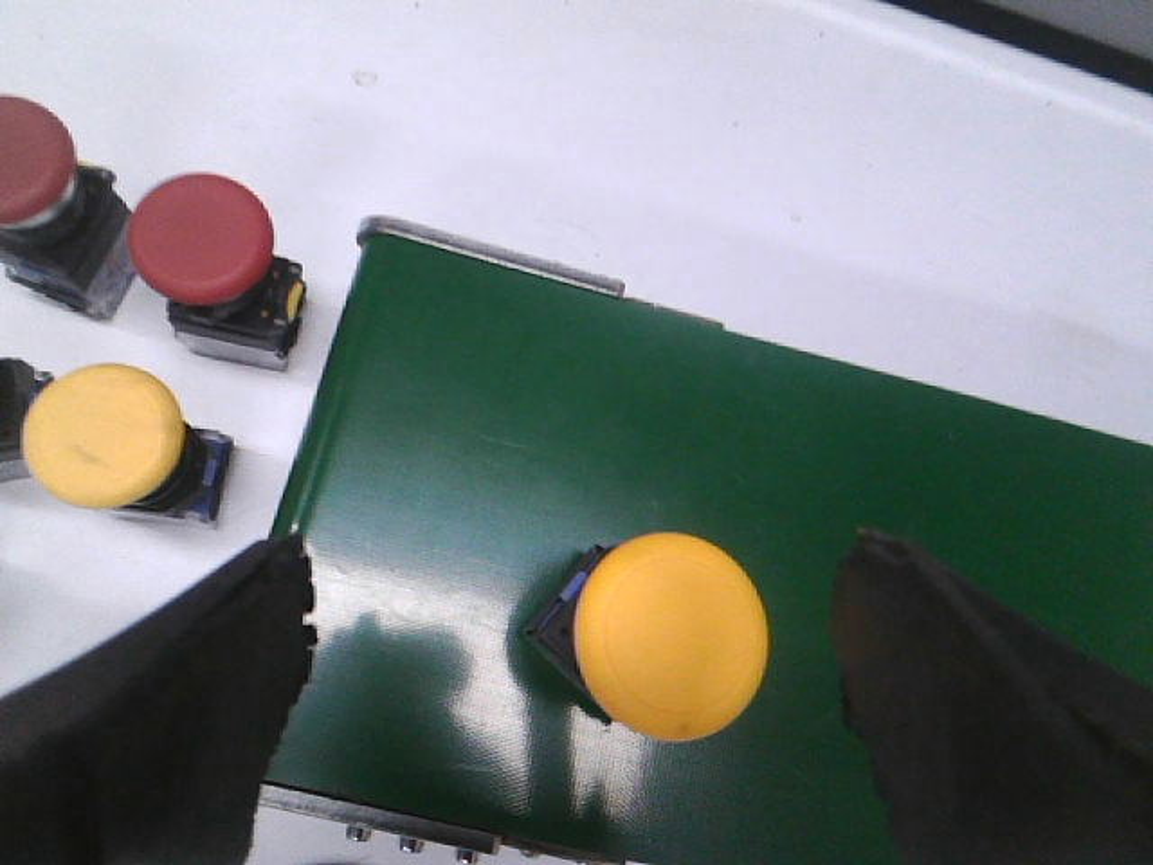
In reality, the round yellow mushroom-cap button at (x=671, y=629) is 4.1 centimeters wide.
